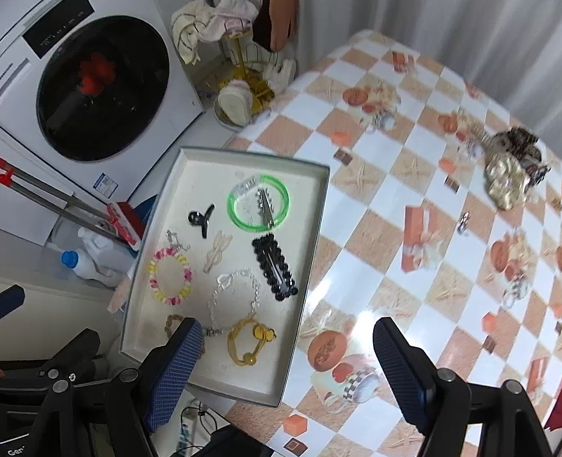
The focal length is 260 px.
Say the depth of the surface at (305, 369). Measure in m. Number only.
0.279
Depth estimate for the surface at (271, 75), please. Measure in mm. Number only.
917
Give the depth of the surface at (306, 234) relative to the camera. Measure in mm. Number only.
328
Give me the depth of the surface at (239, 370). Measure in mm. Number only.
279
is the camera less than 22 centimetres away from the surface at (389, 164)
No.
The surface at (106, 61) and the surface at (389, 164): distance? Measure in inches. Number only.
31.8
